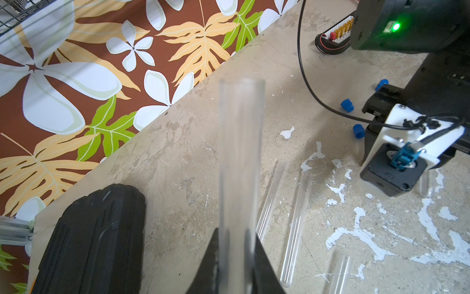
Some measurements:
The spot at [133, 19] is 7.6 inches above the table.
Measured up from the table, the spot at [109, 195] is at 2.7 inches.
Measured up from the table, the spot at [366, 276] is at 0.0 inches.
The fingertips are 7.0 inches off the table.
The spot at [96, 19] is 8.8 inches above the table.
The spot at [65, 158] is 2.2 inches above the table.
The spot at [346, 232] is 0.0 inches above the table.
